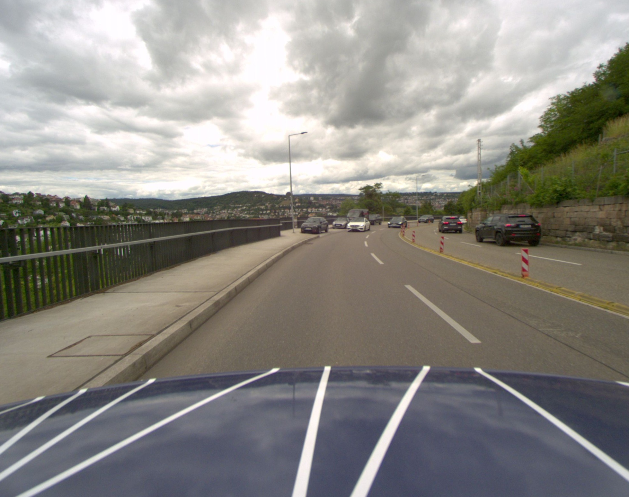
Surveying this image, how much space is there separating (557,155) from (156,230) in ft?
100.0

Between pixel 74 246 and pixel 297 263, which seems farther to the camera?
pixel 297 263

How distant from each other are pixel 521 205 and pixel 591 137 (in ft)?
40.4

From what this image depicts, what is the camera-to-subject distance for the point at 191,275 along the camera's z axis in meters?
8.19

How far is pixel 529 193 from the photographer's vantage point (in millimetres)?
17703

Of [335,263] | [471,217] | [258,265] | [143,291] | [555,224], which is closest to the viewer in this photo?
[143,291]

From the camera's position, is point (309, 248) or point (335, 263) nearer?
point (335, 263)

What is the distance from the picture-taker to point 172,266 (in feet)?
29.1

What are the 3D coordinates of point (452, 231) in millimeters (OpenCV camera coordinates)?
(12361, -1607, 25634)

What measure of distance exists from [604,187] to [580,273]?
7.71 meters

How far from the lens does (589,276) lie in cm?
751

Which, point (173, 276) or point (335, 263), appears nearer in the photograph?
point (173, 276)

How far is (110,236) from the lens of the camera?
6451mm

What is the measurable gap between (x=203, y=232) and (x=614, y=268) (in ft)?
43.3

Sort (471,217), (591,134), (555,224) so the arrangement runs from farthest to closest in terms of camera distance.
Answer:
(471,217) > (591,134) > (555,224)

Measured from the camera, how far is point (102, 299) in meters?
6.04

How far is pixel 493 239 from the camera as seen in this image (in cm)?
1503

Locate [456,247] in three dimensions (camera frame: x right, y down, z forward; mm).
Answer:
(7596, -108, 15314)

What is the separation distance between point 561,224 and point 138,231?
57.0 ft

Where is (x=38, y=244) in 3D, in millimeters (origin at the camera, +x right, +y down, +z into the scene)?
(-4418, -95, 4925)

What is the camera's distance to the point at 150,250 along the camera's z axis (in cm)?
774

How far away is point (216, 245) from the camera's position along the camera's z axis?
12095mm

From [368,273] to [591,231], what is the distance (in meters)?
10.7
